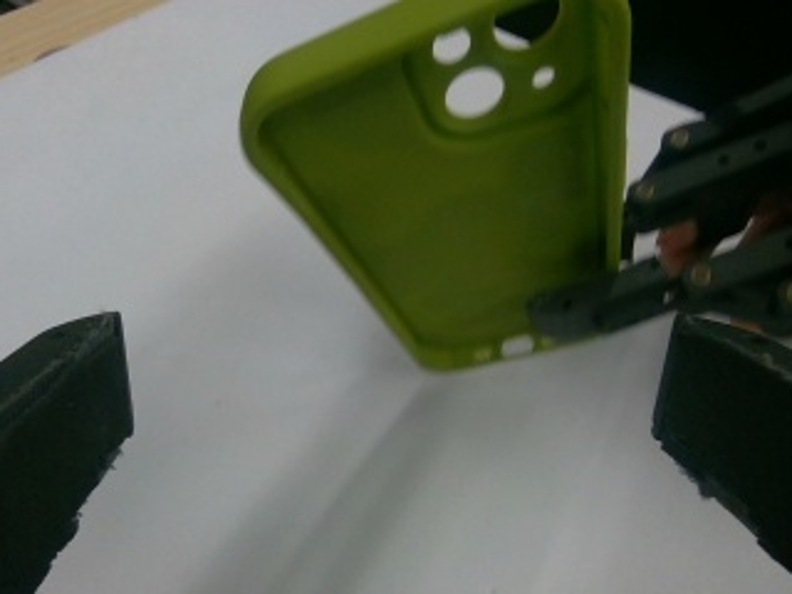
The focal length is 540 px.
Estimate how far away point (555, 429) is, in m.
0.234
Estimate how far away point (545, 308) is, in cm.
16.8
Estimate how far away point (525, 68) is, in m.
0.120
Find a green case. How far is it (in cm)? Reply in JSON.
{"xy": [451, 181], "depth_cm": 14.4}
